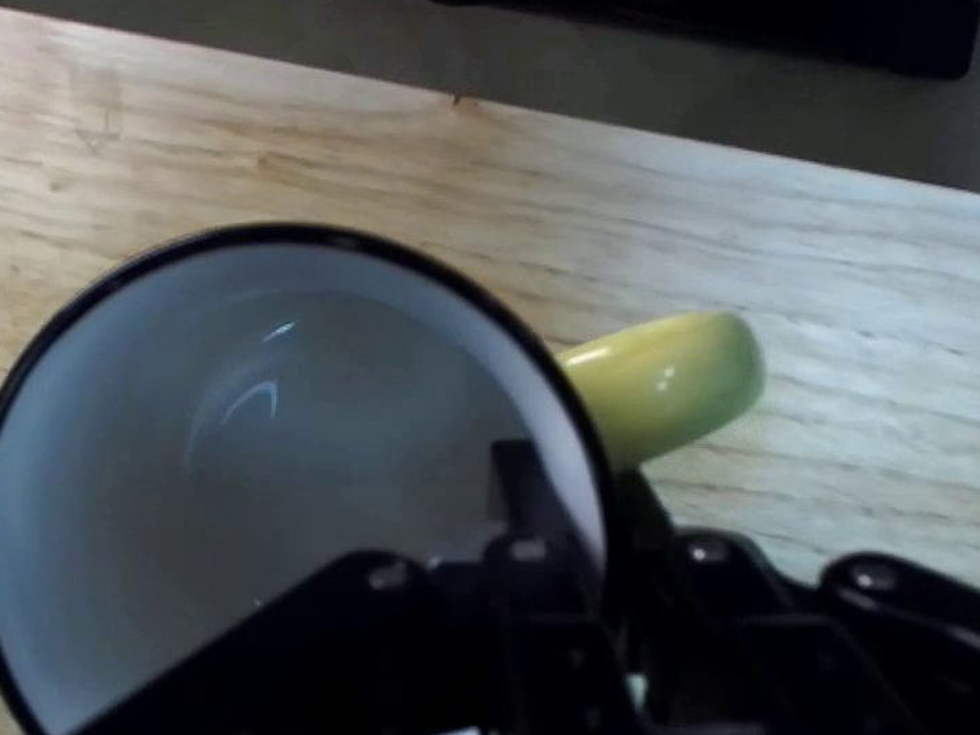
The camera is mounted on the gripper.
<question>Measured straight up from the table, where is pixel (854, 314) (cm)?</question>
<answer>0.0 centimetres</answer>
